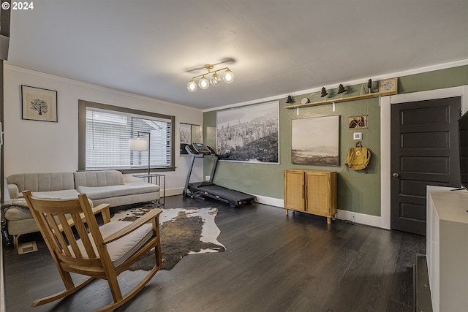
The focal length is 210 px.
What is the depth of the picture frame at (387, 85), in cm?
338.2
